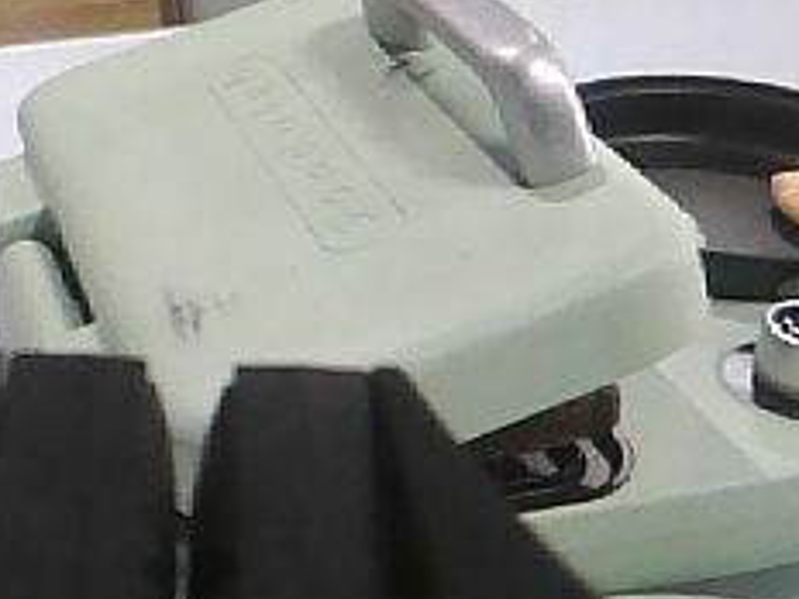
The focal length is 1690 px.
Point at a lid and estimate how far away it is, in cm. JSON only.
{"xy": [277, 180], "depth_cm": 54.3}
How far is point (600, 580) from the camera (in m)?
0.490
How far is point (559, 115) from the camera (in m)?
0.494
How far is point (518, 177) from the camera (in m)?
0.507
